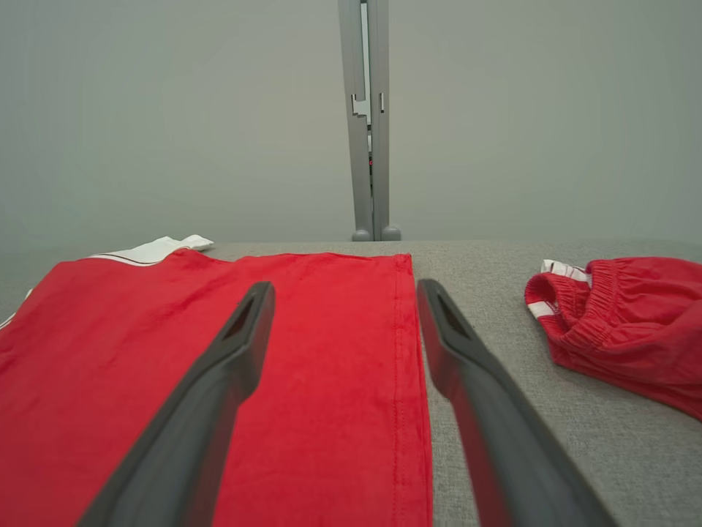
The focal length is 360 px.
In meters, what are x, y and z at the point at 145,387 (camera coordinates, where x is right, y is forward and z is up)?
(-0.140, 0.237, -0.085)

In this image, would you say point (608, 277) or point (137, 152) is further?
point (137, 152)

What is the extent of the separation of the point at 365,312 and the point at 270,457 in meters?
0.133

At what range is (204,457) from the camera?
0.062 m

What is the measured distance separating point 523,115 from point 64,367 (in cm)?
56.2

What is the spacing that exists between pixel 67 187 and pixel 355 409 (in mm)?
690

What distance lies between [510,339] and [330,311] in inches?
5.45

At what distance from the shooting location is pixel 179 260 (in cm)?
37.0

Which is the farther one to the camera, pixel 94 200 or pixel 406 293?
pixel 94 200

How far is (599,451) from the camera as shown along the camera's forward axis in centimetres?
19.9

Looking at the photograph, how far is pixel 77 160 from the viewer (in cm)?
58.1

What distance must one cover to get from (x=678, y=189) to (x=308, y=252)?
517 millimetres

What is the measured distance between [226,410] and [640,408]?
256mm

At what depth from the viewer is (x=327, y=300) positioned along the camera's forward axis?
311 millimetres

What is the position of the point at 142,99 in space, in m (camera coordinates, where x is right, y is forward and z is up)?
(-0.309, 0.511, 0.245)

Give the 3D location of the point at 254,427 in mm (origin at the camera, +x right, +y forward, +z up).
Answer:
(-58, 212, -98)

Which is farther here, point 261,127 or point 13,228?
point 13,228

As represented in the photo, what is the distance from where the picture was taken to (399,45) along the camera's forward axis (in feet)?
1.474

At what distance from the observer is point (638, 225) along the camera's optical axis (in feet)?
1.754

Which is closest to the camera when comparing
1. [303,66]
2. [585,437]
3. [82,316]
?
[585,437]

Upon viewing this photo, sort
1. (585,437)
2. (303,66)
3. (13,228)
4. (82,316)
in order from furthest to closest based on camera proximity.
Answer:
(13,228) > (303,66) > (82,316) > (585,437)

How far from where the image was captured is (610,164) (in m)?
0.495

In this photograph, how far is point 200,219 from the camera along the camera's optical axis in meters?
0.605
